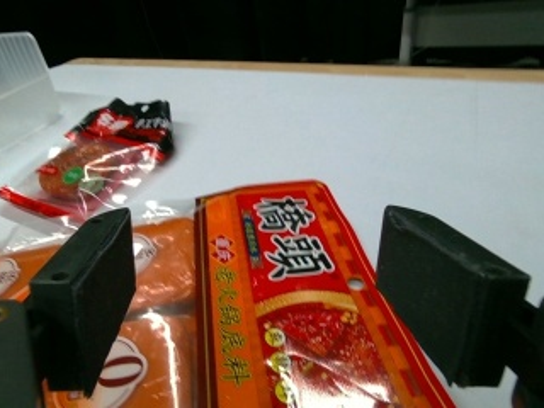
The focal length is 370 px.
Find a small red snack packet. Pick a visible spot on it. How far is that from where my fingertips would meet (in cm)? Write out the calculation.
Where the fingertips would meet: pixel (253, 225), depth ≈ 11.2 cm
Small red snack packet: pixel (118, 145), depth ≈ 30.9 cm
Ahead = object depth − fingertip depth = 30.9 − 11.2 = 19.7 cm
Right of the fingertips ≈ -9.7 cm
Down from the fingertips ≈ -5.6 cm
Straight-line distance = √(ahead² + right² + down²) = √(19.7² + (-9.7)² + (-5.6)²) = 22.7 cm
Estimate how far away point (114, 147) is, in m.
0.31
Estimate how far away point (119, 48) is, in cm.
157.3
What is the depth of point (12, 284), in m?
0.20
